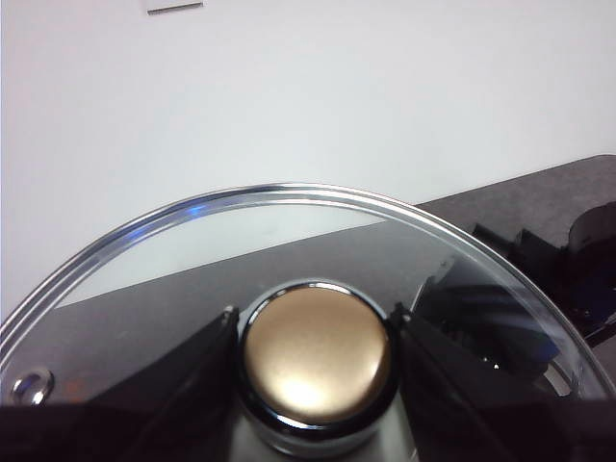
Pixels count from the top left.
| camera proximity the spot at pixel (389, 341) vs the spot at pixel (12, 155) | the spot at pixel (389, 341) |
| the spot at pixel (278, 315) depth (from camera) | 11.3 centimetres |
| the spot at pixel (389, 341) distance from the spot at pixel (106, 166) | 76.1 centimetres |
